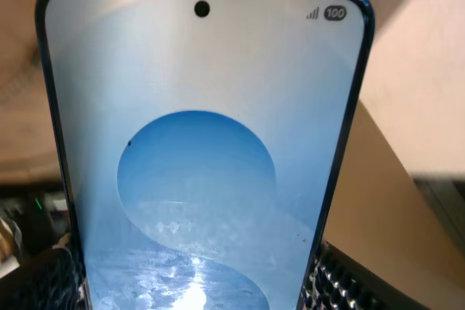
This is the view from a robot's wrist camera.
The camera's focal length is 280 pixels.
**Question:** From the wrist camera view, how far is the phone at pixel column 204, row 89 from the fingertips?
**Answer:** 2.2 inches from the fingertips.

